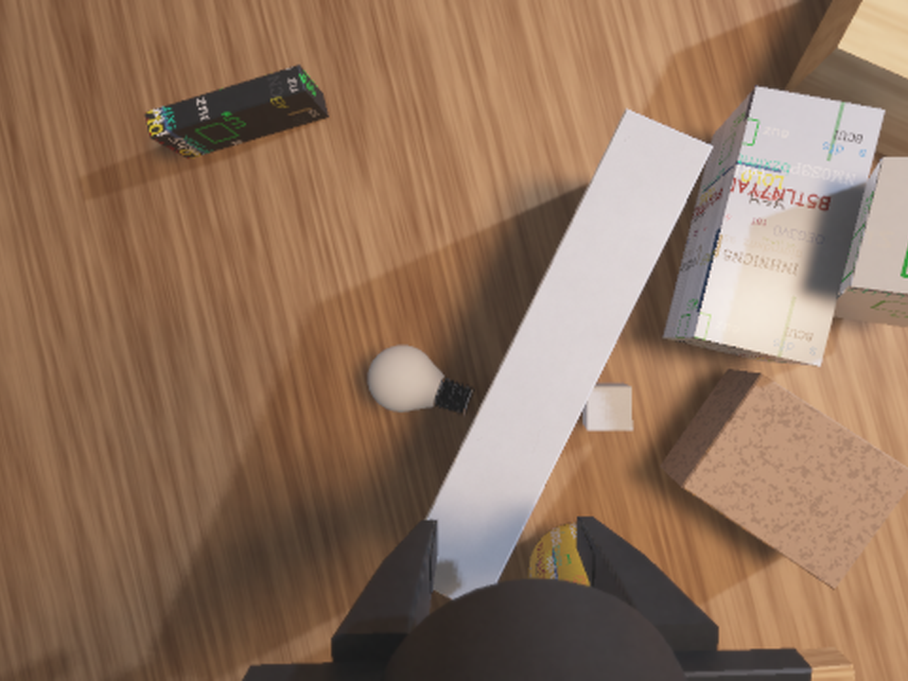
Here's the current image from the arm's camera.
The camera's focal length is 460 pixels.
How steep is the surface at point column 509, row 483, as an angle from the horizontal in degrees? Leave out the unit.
0
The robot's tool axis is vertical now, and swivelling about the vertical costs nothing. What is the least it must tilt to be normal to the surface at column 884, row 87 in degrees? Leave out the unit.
90
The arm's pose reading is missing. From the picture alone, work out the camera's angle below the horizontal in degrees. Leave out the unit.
81
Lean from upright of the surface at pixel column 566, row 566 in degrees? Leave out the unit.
0
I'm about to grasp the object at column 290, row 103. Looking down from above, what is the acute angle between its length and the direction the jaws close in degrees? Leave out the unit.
13
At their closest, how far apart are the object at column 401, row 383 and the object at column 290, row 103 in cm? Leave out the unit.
13.7
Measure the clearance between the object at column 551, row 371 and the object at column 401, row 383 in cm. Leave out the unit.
0.7
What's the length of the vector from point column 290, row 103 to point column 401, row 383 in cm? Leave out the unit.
15.9
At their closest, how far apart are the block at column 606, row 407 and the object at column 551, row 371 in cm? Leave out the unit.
0.6
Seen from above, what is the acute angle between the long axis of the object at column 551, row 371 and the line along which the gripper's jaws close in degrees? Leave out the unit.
63
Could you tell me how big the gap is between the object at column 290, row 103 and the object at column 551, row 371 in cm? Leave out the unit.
15.2
